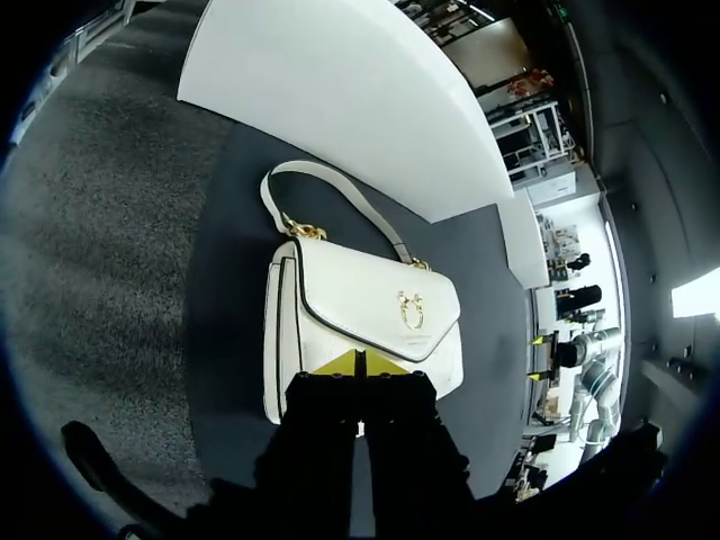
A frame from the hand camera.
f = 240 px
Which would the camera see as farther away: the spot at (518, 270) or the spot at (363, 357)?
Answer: From the camera's viewpoint, the farther of the spot at (518, 270) and the spot at (363, 357) is the spot at (518, 270).
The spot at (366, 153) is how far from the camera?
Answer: The spot at (366, 153) sits 22.3 cm from the camera.
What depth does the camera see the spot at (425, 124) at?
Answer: The spot at (425, 124) lies at roughly 17.8 cm from the camera.
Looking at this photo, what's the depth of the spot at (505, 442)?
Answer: In camera coordinates, the spot at (505, 442) has a depth of 57.1 cm.
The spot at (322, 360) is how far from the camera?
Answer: The range from the camera to the spot at (322, 360) is 12.5 cm.
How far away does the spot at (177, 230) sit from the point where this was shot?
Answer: The spot at (177, 230) sits 13.2 cm from the camera.
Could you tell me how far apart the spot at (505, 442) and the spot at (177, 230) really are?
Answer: The real-world distance between the spot at (505, 442) and the spot at (177, 230) is approximately 104.3 cm.
